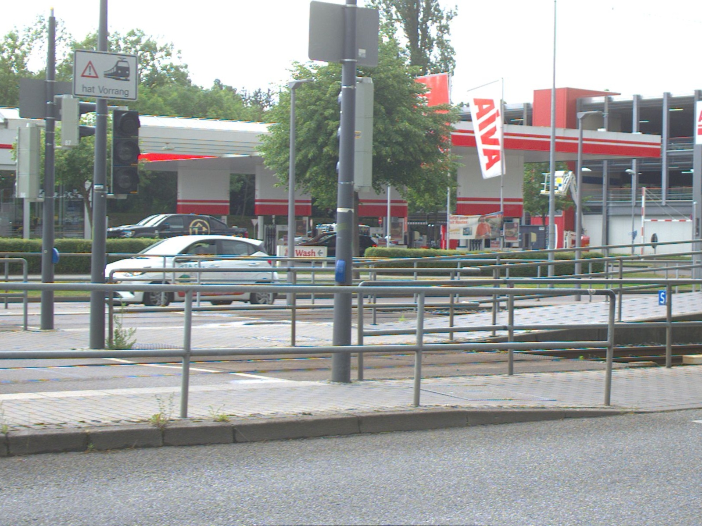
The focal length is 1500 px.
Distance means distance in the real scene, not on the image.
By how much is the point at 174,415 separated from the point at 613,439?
10.5 ft

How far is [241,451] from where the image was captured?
973cm

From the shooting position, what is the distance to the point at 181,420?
32.7ft

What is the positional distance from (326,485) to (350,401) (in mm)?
3069

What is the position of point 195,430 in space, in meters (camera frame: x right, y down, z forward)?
(-1.00, 1.08, 9.73)

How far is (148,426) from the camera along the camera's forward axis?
32.2ft

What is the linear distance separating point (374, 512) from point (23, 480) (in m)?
2.07

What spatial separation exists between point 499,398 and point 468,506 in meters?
4.41

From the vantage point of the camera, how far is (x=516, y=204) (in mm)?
66755

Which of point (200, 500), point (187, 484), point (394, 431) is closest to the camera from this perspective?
point (200, 500)

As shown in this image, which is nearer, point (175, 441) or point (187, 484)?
point (187, 484)

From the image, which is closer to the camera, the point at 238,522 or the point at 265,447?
the point at 238,522

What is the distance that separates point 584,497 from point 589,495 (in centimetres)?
3

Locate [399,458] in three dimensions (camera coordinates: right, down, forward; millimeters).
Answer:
(311, 1245, 9632)

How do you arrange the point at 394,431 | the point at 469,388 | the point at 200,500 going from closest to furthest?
the point at 200,500 → the point at 394,431 → the point at 469,388

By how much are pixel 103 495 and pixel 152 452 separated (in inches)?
50.1

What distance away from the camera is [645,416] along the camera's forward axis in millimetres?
12000

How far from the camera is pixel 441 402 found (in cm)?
1178

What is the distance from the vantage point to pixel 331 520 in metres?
7.72

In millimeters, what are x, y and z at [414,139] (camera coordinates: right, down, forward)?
(1786, -3434, 42003)

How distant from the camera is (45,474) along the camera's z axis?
863 centimetres

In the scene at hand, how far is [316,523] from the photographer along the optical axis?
768 cm

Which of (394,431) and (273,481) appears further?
(394,431)
